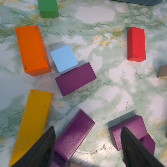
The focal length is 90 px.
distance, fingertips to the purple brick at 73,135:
5.0 cm.
